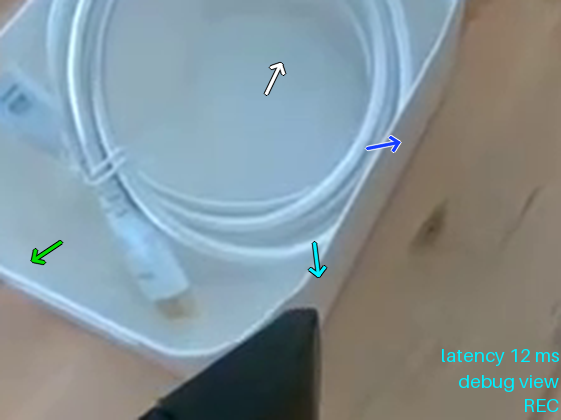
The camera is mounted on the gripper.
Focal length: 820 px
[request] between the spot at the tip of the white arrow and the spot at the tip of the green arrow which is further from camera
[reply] The spot at the tip of the white arrow
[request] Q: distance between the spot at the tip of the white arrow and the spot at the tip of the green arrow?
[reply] 14.4 cm
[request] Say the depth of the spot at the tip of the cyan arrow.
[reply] 26.7 cm
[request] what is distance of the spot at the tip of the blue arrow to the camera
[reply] 30.3 cm
